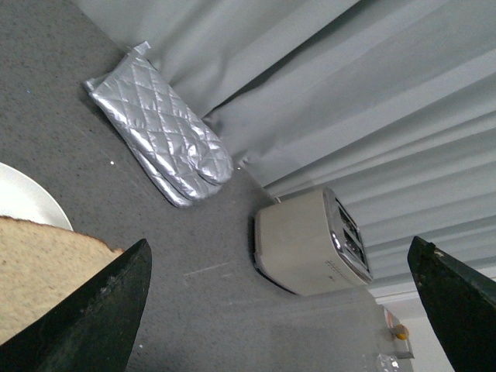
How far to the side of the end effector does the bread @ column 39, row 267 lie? left 187 mm
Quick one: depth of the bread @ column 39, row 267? 261 mm
